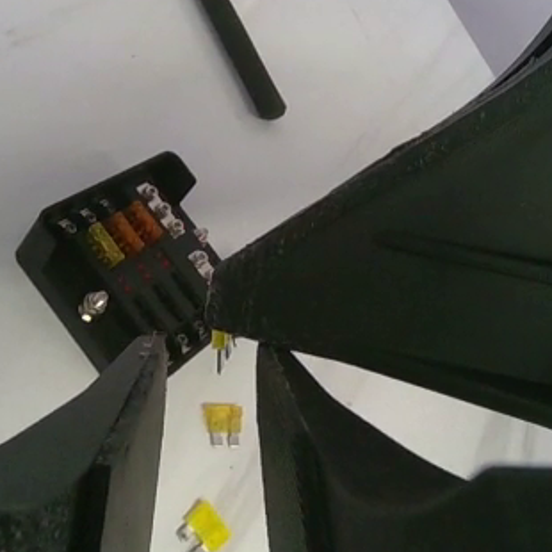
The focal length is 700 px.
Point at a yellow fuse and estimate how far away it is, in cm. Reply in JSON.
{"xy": [203, 529], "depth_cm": 29.0}
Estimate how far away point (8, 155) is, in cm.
32.6
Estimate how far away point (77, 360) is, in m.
0.30
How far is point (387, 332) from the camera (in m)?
0.13
